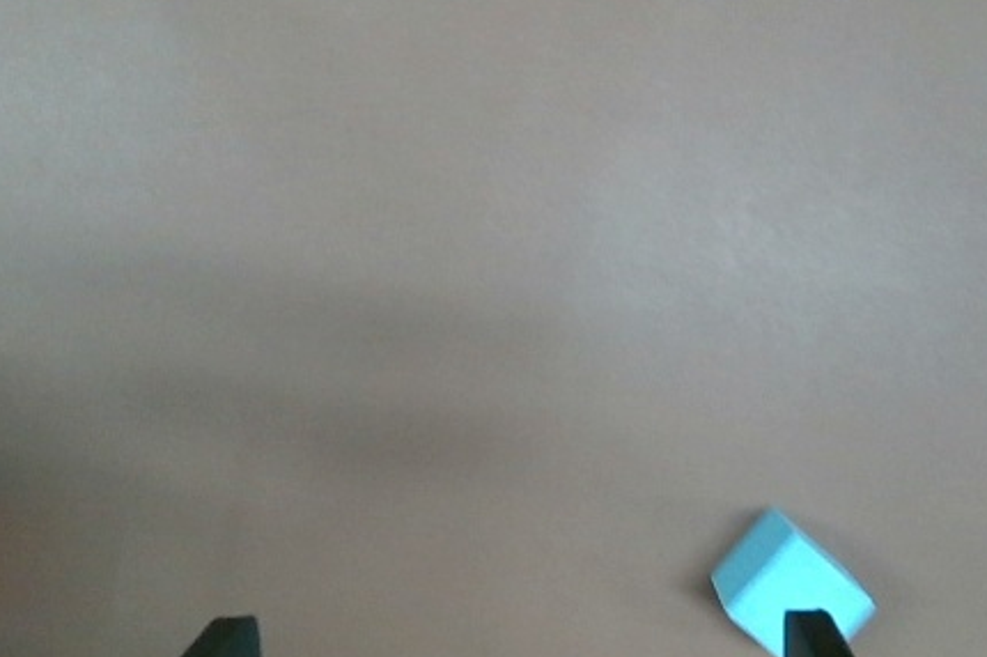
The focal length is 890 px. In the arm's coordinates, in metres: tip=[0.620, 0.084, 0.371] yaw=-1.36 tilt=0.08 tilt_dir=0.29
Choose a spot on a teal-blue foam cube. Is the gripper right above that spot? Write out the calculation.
Teal-blue foam cube: pixel (774, 573)
Spot straight below the gripper: (564, 378)
Gap right in the picture ≈ 0.115 m
Gap up in the picture ≈ -0.101 m
Picture right, in the arm's axes = (cos(yaw), sin(yaw)) = (cos(-1.36), sin(-1.36)) = (0.209, -0.978)
Picture up, in the arm's axes = (-sin(yaw), cos(yaw)) = (0.978, 0.209)
Move = gap right × picture right + gap up × picture up = 0.115 × (0.209, -0.978) + (-0.101) × (0.978, 0.209) = (-0.075, -0.134) m
Target = tip + move = (0.620, 0.084) + (-0.075, -0.134) = (0.545, -0.050) m
Length of the move = √((-0.075)² + (-0.134)²) = 0.154 m
Lined up (within 0.02 m)? 0.154 ≥ 0.02, so no
